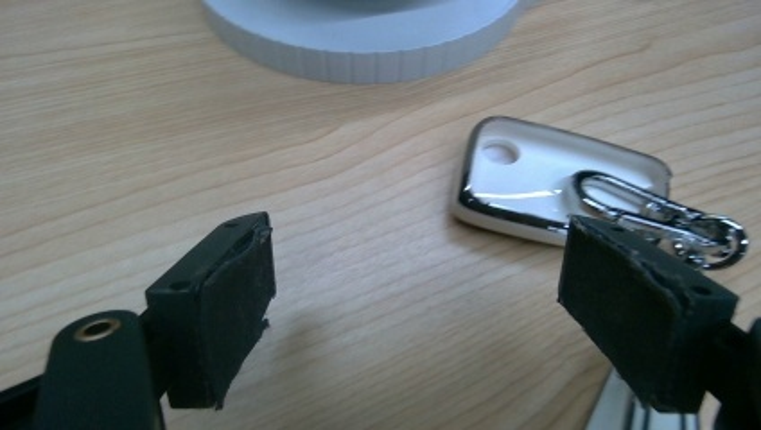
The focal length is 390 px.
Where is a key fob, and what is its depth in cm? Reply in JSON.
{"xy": [548, 183], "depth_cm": 12.8}
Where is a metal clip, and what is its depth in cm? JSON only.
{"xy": [670, 219], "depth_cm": 11.7}
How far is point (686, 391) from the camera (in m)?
0.064
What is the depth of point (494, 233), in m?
0.130
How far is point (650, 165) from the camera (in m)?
0.130
